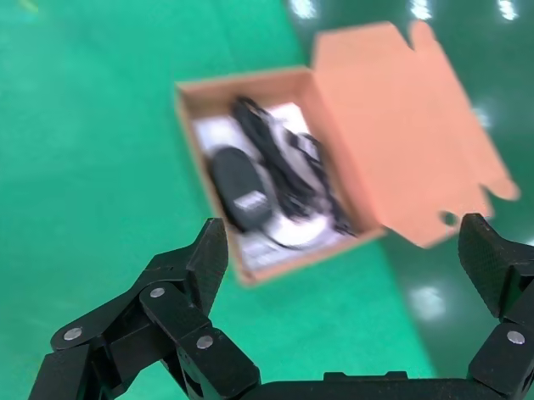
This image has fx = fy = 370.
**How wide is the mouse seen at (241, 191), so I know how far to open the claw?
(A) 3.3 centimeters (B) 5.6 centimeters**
B

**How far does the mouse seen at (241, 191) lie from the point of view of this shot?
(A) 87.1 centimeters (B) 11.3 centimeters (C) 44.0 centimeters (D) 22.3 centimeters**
C

